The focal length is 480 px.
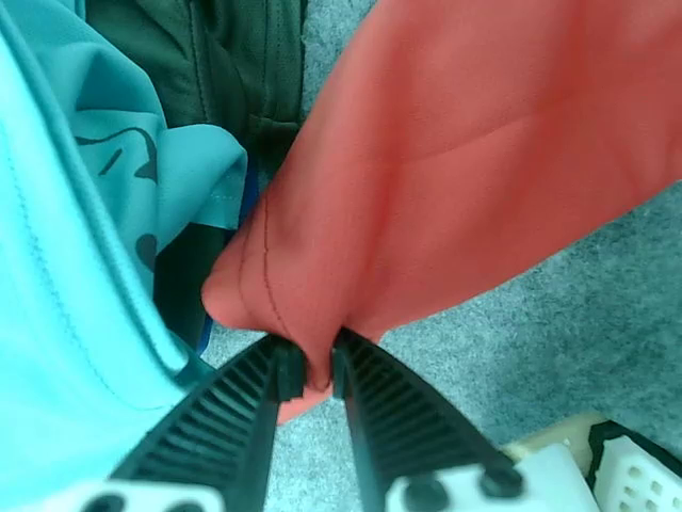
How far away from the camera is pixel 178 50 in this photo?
0.163 m

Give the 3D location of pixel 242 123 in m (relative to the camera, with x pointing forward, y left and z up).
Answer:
(0.182, 0.037, 0.051)

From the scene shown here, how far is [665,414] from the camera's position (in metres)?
0.208

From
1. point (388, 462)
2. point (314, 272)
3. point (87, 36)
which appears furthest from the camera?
point (87, 36)

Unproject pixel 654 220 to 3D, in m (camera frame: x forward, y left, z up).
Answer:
(0.195, -0.127, 0.015)

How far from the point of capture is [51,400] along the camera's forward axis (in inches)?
4.12

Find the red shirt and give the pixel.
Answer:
(458, 181)

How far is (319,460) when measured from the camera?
242 mm

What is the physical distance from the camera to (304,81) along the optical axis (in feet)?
0.680

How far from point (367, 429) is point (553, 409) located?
0.155m

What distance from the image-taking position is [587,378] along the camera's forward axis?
8.30 inches

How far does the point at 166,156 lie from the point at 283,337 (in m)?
0.063

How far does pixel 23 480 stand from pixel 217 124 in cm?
12.7

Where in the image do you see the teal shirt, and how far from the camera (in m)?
(63, 245), 0.098 m

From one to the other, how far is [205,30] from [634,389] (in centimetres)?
22.8

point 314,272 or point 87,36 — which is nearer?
point 314,272

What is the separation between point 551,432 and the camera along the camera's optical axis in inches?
8.56

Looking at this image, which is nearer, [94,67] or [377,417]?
[377,417]

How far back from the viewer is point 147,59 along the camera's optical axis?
16.0cm
